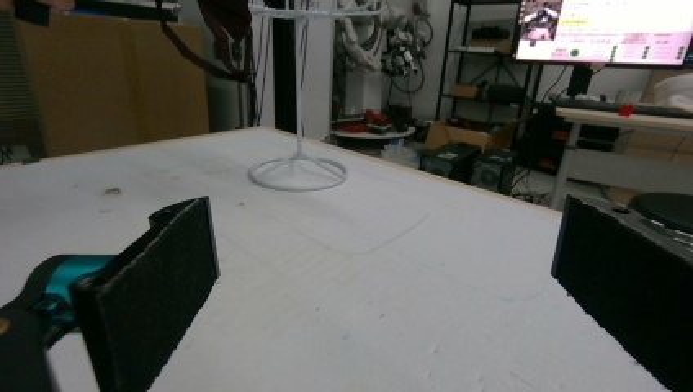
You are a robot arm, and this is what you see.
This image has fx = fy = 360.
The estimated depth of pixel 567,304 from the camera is 26.2 cm.
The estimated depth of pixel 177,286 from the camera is 7.4 cm.
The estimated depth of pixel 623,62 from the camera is 138.4 cm.
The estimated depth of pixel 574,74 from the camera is 155.9 cm.
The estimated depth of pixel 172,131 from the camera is 196.1 cm.
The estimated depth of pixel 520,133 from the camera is 267.5 cm.
